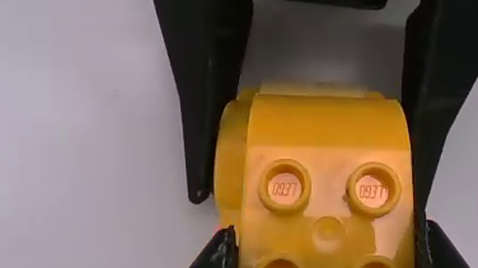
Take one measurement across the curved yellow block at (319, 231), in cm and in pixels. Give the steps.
Real span ≈ 3.3 cm
Edge pixels: (236, 235), (413, 228)
Span in the image = √((413 - 236)² + (235 - 228)²) = 177 px
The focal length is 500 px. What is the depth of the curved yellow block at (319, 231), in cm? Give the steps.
Distance from the camera = focal length × real span / span in the image = 500 × 3.3 / 177 = 9.3 cm
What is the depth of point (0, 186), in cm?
17.0
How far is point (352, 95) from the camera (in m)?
0.126
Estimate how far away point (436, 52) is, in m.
0.133
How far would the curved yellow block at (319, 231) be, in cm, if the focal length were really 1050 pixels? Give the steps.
Distance from the camera = focal length × real span / span in the image = 1050 × 3.3 / 177 = 19.6 cm
